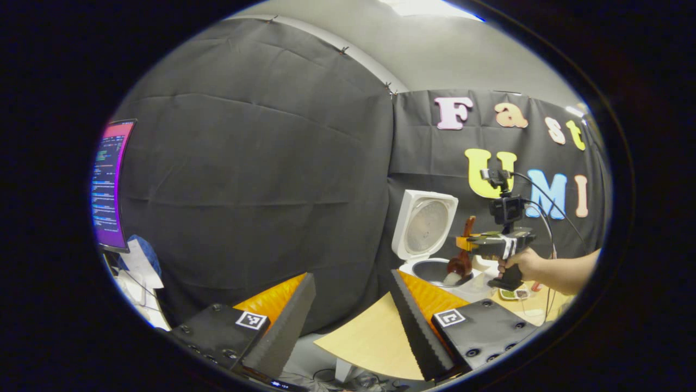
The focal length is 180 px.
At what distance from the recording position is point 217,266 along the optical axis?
1.460ft

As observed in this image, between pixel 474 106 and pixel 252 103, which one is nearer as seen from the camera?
pixel 252 103

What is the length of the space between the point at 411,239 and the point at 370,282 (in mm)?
798

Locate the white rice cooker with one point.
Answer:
(435,267)

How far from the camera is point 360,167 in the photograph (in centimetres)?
99.3

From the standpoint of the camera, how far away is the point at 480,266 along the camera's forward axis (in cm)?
49.2

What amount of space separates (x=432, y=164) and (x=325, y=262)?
37.28 inches

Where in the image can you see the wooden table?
[370, 343]

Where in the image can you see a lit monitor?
[109, 185]

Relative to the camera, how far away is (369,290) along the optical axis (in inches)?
43.01

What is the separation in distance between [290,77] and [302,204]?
0.657m

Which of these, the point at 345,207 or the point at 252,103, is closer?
the point at 252,103

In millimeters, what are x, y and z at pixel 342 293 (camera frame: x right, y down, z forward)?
(-50, 682, 948)

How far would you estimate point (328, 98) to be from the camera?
0.746 meters

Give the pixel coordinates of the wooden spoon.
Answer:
(462,261)

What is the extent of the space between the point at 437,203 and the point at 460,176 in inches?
23.28

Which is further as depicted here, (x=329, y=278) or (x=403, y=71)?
(x=403, y=71)

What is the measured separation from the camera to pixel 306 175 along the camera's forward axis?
728 mm

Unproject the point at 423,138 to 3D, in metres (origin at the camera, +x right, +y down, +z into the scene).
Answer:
(0.529, -0.491, 1.100)

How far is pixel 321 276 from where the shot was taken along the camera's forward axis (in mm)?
842

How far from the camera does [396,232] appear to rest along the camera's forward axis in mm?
501
